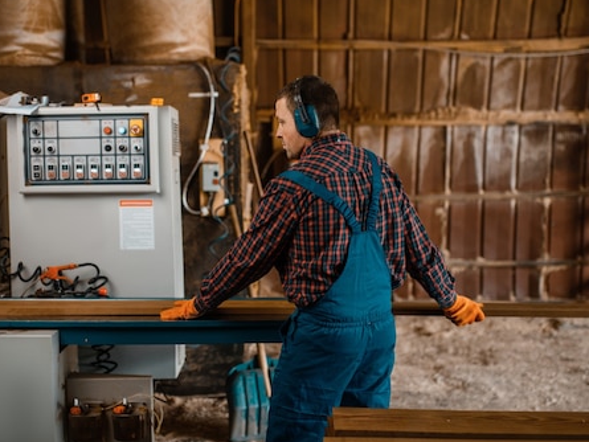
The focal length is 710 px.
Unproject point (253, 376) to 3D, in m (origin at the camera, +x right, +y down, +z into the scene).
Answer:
(-0.24, 0.90, 4.12)

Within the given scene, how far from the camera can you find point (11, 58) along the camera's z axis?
4.19m

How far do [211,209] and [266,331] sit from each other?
5.67ft

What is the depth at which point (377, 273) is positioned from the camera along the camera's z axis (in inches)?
94.8

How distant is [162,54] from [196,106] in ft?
1.21

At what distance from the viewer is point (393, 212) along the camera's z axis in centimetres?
248

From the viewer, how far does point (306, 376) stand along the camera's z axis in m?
2.36

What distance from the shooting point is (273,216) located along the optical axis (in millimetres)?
2354

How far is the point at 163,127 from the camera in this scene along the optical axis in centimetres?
314

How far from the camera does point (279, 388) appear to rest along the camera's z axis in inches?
95.5

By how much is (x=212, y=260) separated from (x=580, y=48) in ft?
11.9

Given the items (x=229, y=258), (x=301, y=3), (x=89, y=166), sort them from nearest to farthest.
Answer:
(x=229, y=258) → (x=89, y=166) → (x=301, y=3)

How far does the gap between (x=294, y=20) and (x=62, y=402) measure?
3.92 meters

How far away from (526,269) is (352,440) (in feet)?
16.4

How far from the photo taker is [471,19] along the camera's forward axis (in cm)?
588

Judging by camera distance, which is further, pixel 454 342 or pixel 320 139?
pixel 454 342

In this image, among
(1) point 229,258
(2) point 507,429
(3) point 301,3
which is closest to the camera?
(2) point 507,429

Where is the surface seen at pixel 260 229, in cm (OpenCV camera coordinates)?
(-12, 3, 237)

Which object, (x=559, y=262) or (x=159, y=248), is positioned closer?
(x=159, y=248)

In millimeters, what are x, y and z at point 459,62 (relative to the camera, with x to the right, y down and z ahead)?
(1364, -1309, 5985)

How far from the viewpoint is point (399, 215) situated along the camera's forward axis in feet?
8.19

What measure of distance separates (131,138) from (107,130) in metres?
0.11

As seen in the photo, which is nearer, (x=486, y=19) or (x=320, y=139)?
(x=320, y=139)
